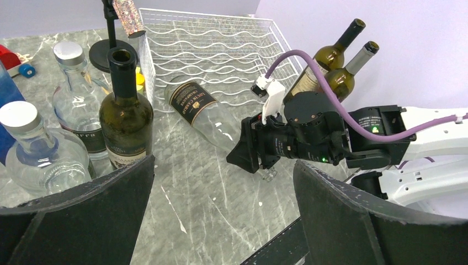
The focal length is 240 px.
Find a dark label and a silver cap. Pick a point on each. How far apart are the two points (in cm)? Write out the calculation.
Dark label: at (190, 99), depth ≈ 48.4 cm
Silver cap: at (69, 53), depth ≈ 30.3 cm
Gap in the image plane ≈ 12.8 cm
Depth gap = 48.4 − 30.3 = 18.1 cm
Distance = √(gap in the image plane² + depth gap²) = √(12.8² + 18.1²) = 22.2 cm
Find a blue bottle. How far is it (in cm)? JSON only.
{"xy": [12, 94], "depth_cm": 33.2}
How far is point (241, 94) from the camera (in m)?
0.701
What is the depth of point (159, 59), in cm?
66.9
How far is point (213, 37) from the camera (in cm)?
79.8
